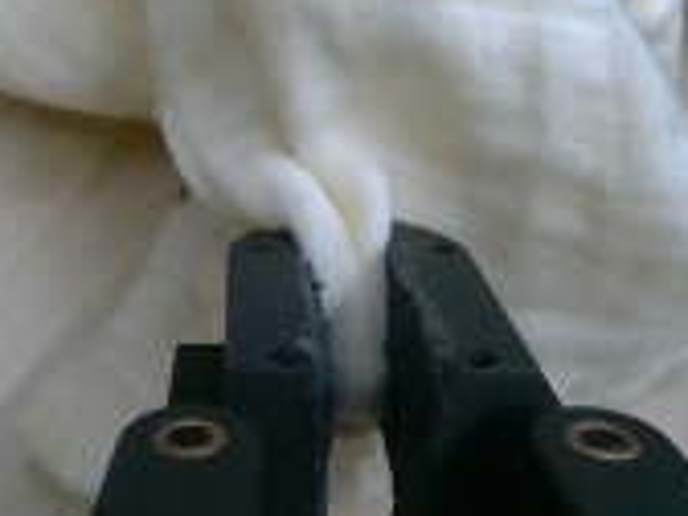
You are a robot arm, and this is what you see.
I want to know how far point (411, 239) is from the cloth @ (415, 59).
2.0 centimetres
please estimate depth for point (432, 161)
10.4 centimetres
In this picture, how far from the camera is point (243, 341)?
8.0 centimetres
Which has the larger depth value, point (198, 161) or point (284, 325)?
Point (198, 161)
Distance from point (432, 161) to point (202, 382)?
3.9 centimetres
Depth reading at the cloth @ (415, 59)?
9.8 centimetres
